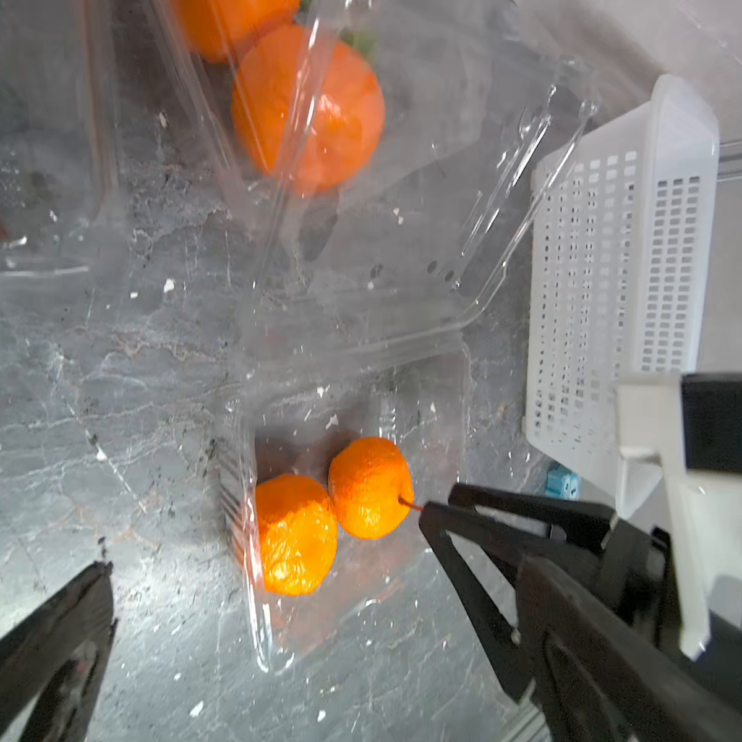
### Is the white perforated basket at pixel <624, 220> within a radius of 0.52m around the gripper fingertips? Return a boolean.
True

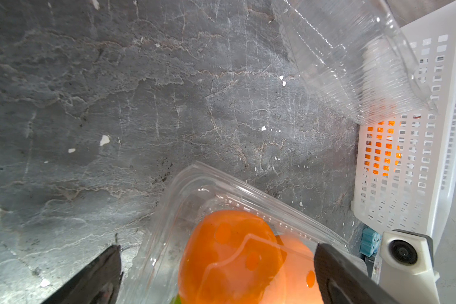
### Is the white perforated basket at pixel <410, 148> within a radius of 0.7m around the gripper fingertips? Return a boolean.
True

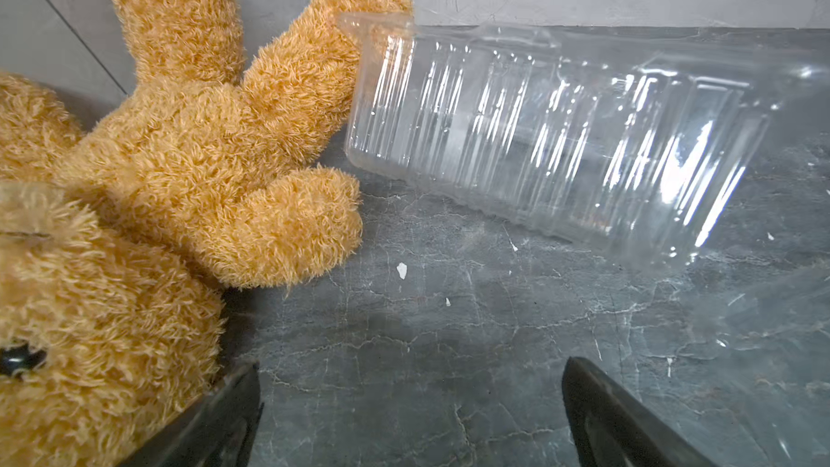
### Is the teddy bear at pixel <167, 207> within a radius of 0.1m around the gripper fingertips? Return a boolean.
False

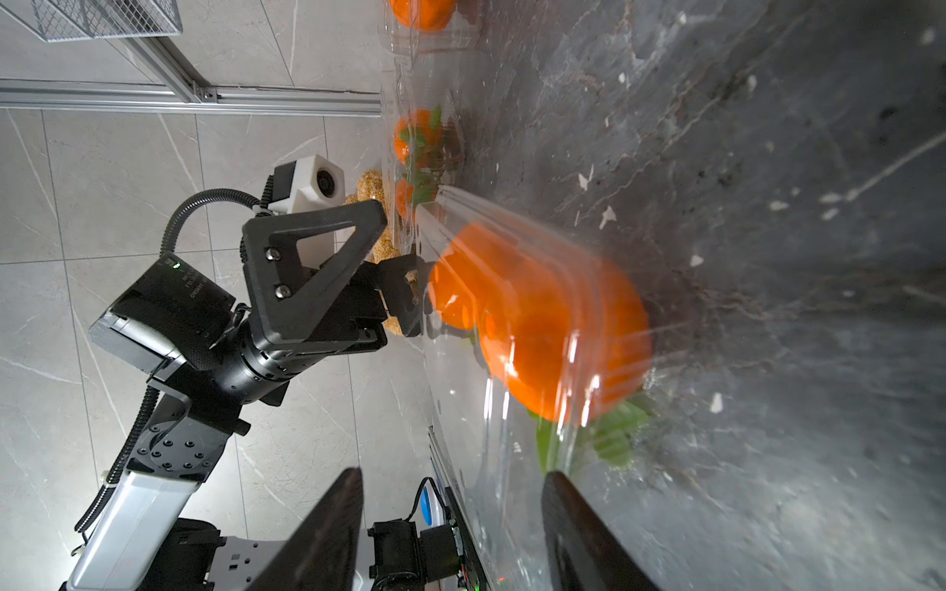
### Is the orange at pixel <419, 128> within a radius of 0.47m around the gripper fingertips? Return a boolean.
True

